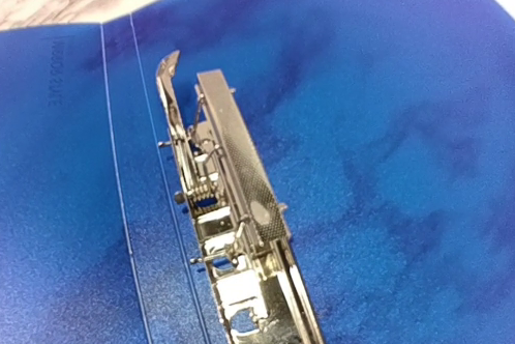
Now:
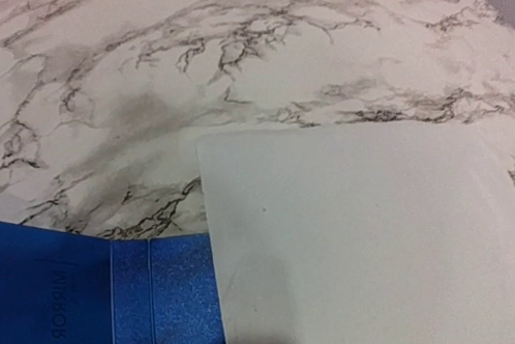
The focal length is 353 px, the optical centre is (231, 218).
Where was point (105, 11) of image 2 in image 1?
out of view
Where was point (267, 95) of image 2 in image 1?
out of view
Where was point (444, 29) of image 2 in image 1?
out of view
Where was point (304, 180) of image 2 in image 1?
out of view
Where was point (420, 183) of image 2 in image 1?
out of view
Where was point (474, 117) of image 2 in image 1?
out of view
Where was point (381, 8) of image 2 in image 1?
out of view
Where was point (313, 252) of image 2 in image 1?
out of view
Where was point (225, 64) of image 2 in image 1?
out of view
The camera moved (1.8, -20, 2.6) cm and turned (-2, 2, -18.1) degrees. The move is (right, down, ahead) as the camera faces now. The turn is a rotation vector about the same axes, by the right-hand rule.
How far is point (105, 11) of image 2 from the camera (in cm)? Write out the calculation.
In image 1: out of view, so can't triangulate
Depth ≈ 23.2 cm
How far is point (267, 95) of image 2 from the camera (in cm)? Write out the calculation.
In image 1: out of view, so can't triangulate
Depth ≈ 20.8 cm
